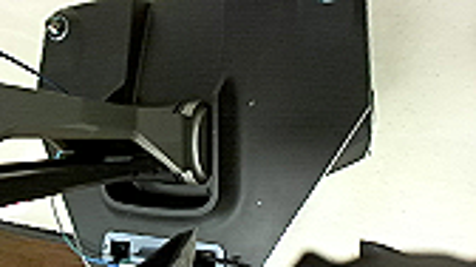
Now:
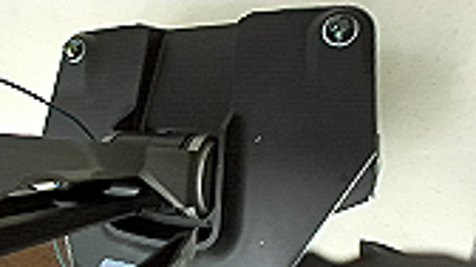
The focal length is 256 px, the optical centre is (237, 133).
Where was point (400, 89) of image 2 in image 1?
[394, 50]
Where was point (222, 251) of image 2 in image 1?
[223, 212]
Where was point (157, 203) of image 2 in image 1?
[153, 166]
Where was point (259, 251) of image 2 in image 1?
[257, 211]
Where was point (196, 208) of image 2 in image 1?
[194, 172]
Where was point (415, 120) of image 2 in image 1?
[409, 81]
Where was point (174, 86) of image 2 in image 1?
[163, 58]
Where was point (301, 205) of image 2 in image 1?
[298, 165]
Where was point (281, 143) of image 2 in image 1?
[275, 105]
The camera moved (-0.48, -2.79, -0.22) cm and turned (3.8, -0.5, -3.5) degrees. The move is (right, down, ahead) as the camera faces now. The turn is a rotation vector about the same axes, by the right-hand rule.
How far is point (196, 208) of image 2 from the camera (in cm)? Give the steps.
Match in image 1: (194, 172)
Lens distortion: small
Without the rotation = (194, 172) rotated by (-3.8, 0.5, 3.5) degrees = (193, 187)
Shift in y = 187 - 208 = -21 px
Pixels from centre = 187 - 133 = 54 px
Depth = (focal length × move down - pixels from centre × move ahead) / shift = (256 × (-2.79) - 54 × (-0.22)) / (-21) = (-714.24 - (-11.88)) / (-21) = -702.36 / (-21) = 33.4 cm
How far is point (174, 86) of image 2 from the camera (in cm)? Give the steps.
Match in image 1: (163, 58)
Lens distortion: small
Without the rotation = (163, 58) rotated by (-3.8, 0.5, 3.5) degrees = (171, 72)
Shift in y = 72 - 86 = -14 px
Pixels from centre = 72 - 133 = -61 px
Depth = (focal length × move down - pixels from centre × move ahead) / shift = (256 × (-2.79) - (-61) × (-0.22)) / (-14) = (-714.24 - 13.42) / (-14) = -727.66 / (-14) = 52.0 cm
